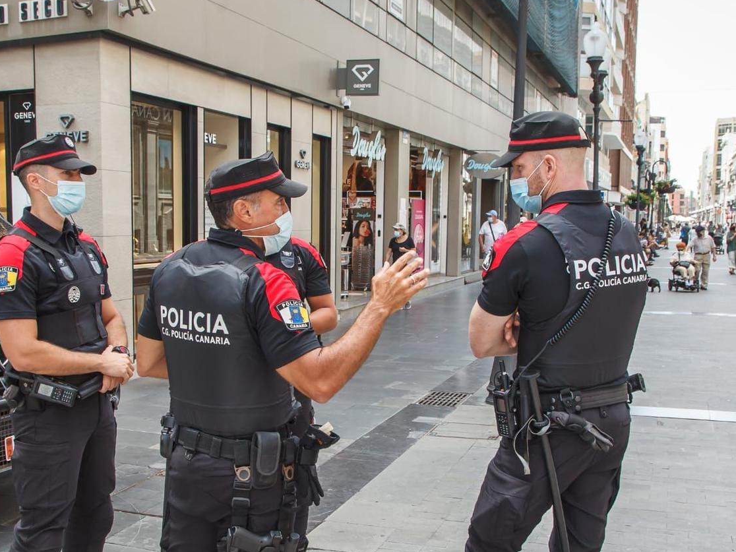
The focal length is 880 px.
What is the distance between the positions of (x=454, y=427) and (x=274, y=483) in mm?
5263

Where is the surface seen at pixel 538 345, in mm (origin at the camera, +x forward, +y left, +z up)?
(3111, -593, -246)

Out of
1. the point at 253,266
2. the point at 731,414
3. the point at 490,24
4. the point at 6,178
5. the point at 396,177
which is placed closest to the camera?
the point at 253,266

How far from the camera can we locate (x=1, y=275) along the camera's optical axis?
3.26 m

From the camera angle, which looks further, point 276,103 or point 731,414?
point 276,103

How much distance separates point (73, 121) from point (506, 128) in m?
24.7

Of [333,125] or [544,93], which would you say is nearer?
[333,125]

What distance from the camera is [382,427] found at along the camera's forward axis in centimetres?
787

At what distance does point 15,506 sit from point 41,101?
19.6ft

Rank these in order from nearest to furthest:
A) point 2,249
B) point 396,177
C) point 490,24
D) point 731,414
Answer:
point 2,249
point 731,414
point 396,177
point 490,24

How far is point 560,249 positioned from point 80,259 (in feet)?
6.31

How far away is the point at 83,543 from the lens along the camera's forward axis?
11.9 feet

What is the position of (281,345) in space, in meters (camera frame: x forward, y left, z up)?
(2.68, 0.27, -0.21)

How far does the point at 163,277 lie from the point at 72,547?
58.5 inches

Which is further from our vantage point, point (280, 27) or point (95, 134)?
point (280, 27)

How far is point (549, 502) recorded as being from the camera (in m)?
3.09

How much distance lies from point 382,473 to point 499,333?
11.6ft

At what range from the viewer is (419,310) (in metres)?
17.8

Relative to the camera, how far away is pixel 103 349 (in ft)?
12.0

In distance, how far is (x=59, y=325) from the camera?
3.48 meters

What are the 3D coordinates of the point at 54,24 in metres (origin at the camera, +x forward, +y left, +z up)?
(9.75, 3.47, 2.77)

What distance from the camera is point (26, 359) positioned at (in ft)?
10.7

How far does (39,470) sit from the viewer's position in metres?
3.26
